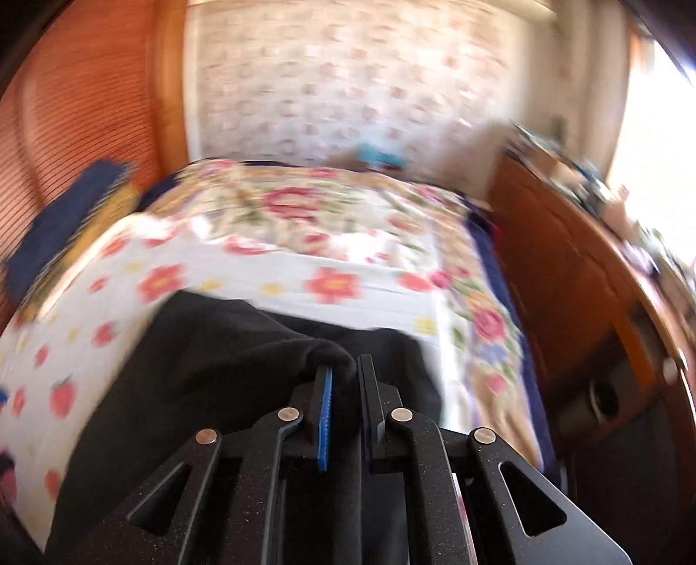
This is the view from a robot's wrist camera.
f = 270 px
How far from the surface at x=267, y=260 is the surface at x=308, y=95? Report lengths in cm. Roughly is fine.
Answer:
~180 centimeters
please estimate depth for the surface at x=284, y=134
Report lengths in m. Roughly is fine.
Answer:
~1.68 meters
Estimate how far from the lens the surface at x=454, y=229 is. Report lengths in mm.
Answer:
~930 millimeters
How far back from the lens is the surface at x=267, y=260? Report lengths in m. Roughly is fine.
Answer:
~0.29 meters
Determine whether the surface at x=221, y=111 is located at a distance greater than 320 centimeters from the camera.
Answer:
no
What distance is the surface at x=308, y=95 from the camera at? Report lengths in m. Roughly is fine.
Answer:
~1.47 meters
